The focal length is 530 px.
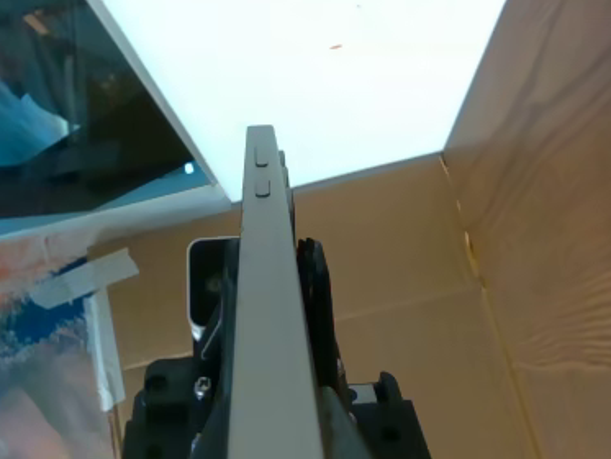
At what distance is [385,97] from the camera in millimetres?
659

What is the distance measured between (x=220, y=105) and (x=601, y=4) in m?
0.37

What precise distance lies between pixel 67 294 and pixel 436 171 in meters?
0.63

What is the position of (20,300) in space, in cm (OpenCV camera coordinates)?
(-47.5, 11.9, 84.6)

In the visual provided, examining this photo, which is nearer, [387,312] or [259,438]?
[259,438]

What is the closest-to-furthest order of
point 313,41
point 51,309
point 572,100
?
point 572,100 < point 313,41 < point 51,309

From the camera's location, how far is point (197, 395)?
0.579 ft

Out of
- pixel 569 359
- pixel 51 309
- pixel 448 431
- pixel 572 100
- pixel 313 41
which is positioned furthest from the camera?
pixel 51 309

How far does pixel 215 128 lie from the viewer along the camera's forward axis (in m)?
0.65

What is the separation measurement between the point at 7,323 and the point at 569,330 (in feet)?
2.67

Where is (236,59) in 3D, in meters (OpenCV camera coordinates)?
(-0.069, -0.168, 0.529)

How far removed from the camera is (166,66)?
0.52 m

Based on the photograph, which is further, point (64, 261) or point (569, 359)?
point (64, 261)

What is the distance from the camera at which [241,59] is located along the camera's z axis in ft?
1.74

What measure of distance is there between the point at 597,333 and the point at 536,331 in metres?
0.14

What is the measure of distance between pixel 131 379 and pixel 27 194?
34.8 cm

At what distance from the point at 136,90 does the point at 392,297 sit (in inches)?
18.36

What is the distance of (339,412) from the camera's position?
0.270 ft

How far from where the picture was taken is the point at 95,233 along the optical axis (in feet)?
2.85

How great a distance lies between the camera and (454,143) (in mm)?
785

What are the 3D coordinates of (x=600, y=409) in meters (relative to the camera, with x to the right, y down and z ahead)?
(0.283, 0.174, 0.528)

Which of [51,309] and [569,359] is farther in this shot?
[51,309]

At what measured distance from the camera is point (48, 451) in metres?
0.79
